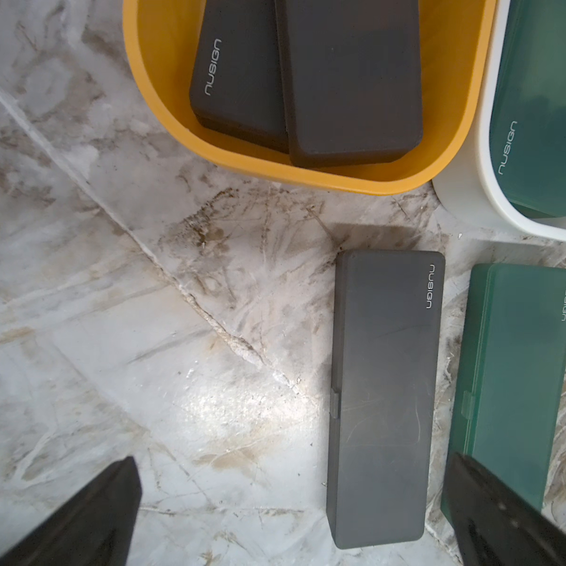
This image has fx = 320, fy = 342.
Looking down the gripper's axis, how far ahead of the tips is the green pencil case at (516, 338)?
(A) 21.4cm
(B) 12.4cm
(B)
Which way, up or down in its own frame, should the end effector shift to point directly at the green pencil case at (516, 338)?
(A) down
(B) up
(A)
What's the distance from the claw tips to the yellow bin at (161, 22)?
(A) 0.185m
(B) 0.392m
(A)
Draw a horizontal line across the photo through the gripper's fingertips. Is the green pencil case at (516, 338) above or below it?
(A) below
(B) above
(B)
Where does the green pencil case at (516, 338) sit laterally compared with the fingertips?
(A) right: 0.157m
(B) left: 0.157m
(A)
